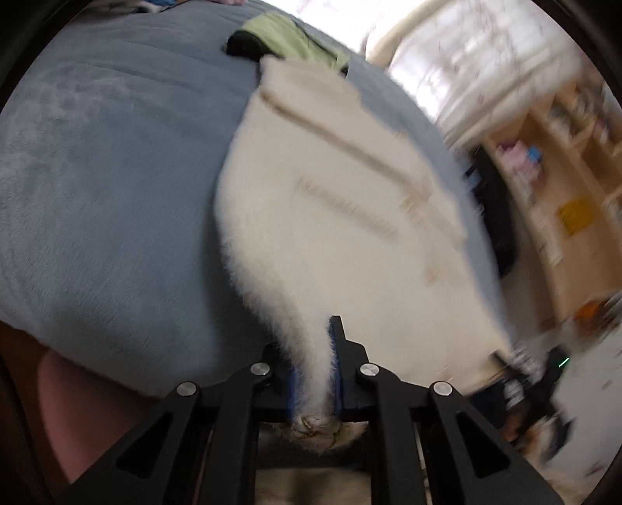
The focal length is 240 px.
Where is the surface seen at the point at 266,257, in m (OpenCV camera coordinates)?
(-0.026, -0.003, 0.147)

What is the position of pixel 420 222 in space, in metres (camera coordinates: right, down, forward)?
(0.183, -0.067, 0.361)

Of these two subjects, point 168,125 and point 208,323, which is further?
point 168,125

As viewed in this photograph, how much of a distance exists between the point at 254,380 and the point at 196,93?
0.292m

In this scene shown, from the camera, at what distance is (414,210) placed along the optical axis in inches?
14.42

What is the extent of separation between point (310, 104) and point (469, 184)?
1345 mm

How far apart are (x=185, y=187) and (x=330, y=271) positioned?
0.128 meters

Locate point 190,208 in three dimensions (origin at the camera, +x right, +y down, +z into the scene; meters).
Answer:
(-0.082, -0.038, 0.148)

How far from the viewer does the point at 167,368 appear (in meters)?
0.102

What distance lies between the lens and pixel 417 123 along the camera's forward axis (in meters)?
0.790

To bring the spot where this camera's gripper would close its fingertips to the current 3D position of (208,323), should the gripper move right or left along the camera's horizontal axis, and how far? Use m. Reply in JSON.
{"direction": "left", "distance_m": 0.058}

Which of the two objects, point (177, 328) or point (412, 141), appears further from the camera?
point (412, 141)

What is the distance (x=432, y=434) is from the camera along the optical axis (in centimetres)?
4.9

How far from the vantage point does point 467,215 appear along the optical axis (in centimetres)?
69.3

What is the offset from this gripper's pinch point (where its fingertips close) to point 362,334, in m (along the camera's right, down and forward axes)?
(0.041, 0.020, 0.042)

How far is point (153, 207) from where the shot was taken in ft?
0.428

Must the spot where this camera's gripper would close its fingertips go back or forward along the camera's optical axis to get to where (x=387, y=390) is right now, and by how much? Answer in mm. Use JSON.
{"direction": "back", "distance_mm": 67}

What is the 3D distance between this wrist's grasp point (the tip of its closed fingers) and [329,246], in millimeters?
85

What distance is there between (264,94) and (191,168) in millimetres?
178

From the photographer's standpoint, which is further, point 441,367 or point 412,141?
point 412,141

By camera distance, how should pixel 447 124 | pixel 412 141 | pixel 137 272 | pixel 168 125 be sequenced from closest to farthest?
pixel 137 272
pixel 168 125
pixel 412 141
pixel 447 124

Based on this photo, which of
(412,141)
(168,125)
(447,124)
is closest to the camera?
(168,125)

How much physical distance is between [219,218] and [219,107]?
0.164 meters

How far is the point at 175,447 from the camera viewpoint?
0.039 m

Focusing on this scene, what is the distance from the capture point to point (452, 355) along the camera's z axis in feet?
0.806

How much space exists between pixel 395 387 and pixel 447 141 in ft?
5.767

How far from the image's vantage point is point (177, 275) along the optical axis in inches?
4.92
